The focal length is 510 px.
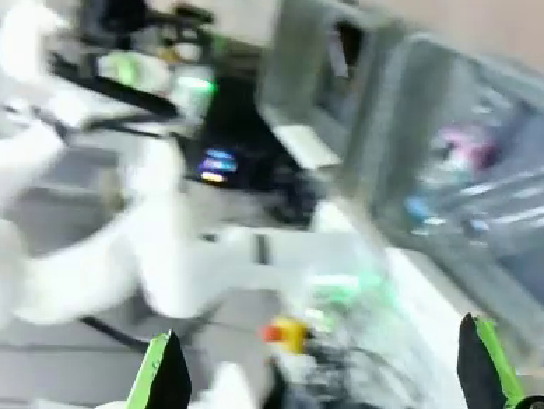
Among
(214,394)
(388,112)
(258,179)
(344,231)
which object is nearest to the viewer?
(388,112)

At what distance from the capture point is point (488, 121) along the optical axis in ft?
1.621

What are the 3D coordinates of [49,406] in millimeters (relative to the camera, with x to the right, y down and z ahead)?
(-608, 537, 1212)

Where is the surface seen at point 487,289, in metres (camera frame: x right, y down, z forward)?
(0.222, 0.087, 0.489)

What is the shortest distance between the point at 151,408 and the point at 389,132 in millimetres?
467

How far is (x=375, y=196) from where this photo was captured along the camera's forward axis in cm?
57.9

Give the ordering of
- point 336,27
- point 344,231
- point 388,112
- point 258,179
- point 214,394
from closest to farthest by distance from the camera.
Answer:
point 388,112
point 336,27
point 344,231
point 214,394
point 258,179

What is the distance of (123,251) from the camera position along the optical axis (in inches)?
31.06

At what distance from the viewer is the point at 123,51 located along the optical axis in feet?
1.718

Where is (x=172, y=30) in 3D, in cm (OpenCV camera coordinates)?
(-10.9, -18.8, 52.4)

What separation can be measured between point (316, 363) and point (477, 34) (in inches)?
28.27

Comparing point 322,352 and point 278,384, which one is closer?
point 322,352

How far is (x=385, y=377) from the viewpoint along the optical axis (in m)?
0.834

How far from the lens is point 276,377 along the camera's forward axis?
1373 mm

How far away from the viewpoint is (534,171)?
463mm

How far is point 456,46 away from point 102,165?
5.166 m

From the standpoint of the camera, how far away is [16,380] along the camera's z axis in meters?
3.177

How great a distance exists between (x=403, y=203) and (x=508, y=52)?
217 mm

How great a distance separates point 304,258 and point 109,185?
13.496 feet

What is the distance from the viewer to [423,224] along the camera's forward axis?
588mm

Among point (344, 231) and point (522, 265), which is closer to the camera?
point (522, 265)

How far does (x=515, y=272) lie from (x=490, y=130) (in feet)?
0.493

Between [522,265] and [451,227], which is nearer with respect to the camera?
[522,265]
